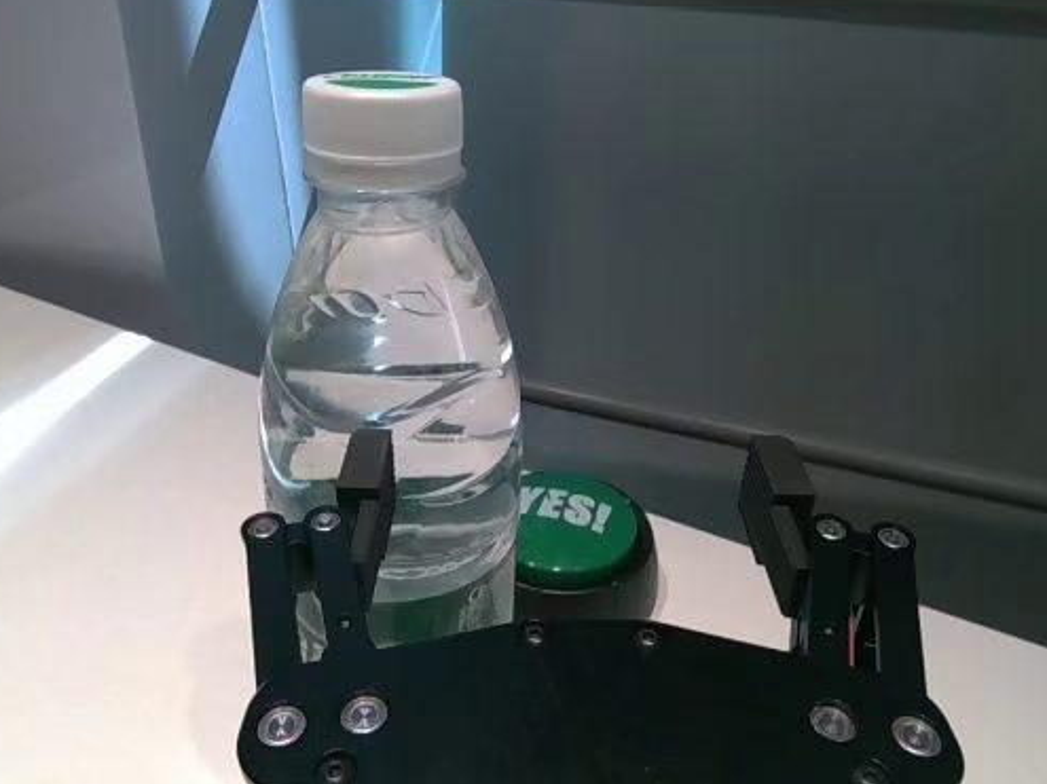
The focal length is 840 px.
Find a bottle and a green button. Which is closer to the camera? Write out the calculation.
Bottle: pixel (390, 339), depth ≈ 15.3 cm
Green button: pixel (578, 525), depth ≈ 33.0 cm
Depths: 15.3 < 33.0
Answer: bottle
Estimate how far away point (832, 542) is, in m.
0.14
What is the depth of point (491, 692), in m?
0.11
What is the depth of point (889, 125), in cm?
72.2
